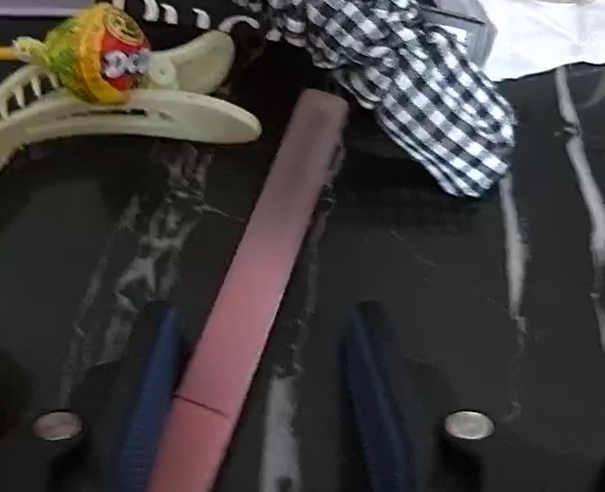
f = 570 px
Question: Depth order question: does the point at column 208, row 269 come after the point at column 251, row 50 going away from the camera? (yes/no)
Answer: No

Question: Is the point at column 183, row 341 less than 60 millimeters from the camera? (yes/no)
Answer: No

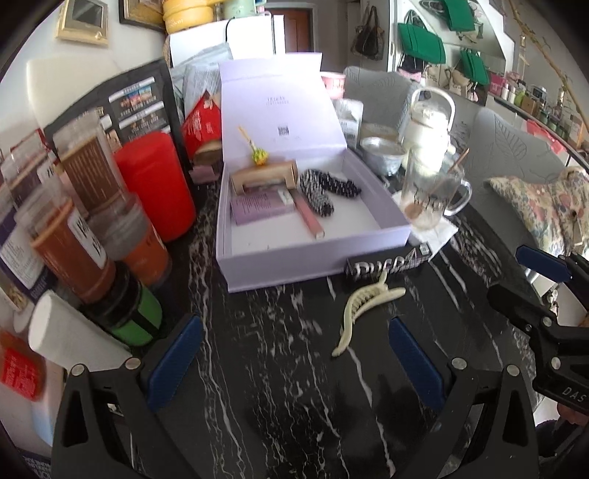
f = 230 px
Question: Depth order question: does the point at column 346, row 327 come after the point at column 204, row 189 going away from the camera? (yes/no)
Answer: No

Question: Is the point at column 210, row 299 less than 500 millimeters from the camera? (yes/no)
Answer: Yes

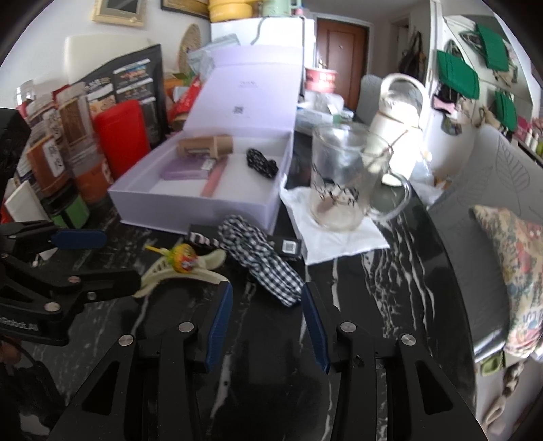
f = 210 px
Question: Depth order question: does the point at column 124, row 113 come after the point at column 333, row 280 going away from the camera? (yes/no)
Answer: Yes

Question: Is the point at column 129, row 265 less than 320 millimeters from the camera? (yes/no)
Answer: Yes

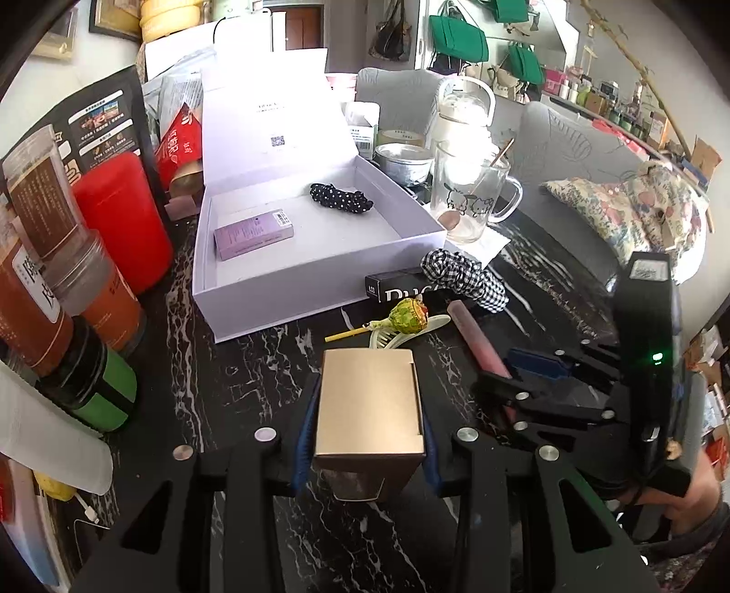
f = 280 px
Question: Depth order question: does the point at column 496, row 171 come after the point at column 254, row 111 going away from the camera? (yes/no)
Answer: No

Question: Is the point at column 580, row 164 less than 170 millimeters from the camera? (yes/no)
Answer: No

